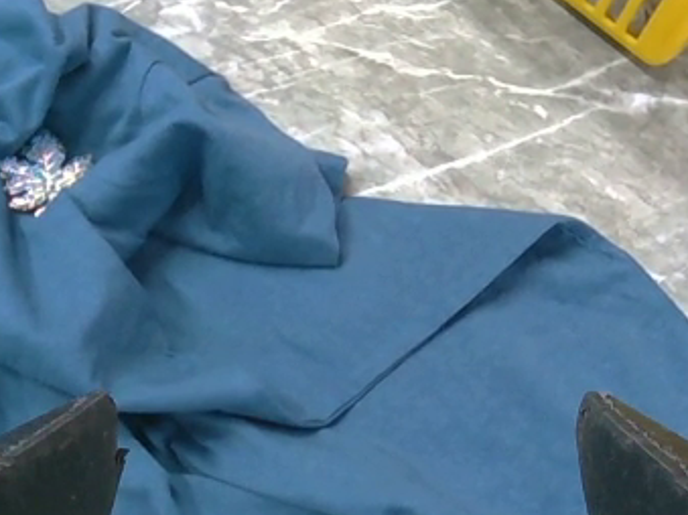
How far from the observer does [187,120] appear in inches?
13.33

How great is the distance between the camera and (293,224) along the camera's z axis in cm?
36.4

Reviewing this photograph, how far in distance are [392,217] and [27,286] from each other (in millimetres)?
166

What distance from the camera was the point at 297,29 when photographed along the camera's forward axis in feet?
1.466

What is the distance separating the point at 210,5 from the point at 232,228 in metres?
0.153

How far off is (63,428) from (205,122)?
233mm

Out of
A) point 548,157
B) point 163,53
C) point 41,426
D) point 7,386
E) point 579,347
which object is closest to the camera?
point 41,426

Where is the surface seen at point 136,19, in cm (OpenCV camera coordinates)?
(-11.2, -12.9, 44.7)

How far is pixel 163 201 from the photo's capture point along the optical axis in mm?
363

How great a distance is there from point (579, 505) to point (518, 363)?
0.068m

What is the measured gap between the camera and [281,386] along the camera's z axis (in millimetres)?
348

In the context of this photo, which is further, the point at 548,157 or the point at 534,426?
the point at 548,157

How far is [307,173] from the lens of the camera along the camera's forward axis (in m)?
0.369

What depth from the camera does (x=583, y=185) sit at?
40.8 cm

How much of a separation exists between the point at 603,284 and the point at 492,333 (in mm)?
61

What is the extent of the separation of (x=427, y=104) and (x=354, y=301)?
0.123m

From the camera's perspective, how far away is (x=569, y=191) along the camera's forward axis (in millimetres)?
406

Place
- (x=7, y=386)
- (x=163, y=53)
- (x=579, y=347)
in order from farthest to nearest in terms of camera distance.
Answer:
(x=163, y=53) > (x=579, y=347) > (x=7, y=386)

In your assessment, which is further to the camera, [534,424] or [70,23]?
[70,23]

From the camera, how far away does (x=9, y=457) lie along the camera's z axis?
0.107 meters

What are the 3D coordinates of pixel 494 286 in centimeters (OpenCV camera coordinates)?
(7.1, 1.4, 37.6)

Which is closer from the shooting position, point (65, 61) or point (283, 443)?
point (283, 443)

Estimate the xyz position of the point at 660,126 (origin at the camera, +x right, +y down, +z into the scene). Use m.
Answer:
(0.170, -0.070, 0.425)
